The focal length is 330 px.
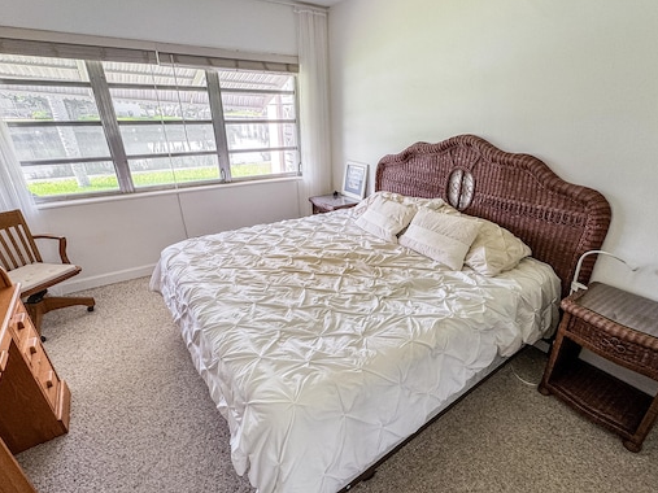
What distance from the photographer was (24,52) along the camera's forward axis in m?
2.65

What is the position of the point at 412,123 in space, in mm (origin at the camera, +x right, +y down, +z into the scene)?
(733, -1052, 2929)

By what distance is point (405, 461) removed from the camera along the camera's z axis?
1492 millimetres

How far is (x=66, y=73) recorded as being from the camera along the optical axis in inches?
114

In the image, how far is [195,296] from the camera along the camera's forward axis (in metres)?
1.73

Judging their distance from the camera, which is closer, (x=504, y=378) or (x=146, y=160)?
(x=504, y=378)

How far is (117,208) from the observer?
319 centimetres

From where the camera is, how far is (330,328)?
144 cm

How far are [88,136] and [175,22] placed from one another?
1.24m

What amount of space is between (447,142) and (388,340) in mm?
1845

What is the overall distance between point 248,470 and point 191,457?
58 cm

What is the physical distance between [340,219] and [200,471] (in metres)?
2.08

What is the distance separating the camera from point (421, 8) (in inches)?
103

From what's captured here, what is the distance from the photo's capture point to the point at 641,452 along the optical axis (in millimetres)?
1476

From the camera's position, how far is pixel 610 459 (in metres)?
1.45

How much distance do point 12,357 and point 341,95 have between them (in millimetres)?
3422

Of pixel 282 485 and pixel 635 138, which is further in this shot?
pixel 635 138

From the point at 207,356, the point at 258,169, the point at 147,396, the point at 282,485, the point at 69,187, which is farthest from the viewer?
the point at 258,169

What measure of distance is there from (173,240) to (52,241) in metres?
0.93

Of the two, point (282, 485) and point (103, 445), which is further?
point (103, 445)

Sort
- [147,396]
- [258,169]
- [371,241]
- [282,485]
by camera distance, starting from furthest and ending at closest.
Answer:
[258,169] > [371,241] > [147,396] > [282,485]

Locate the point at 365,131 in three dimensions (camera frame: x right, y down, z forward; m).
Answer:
(0.39, -1.17, 3.51)

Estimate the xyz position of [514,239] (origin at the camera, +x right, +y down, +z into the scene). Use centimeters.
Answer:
(120, -4, 209)
